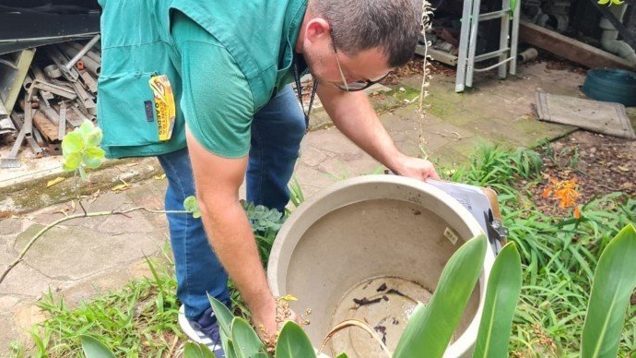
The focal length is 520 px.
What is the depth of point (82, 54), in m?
4.154
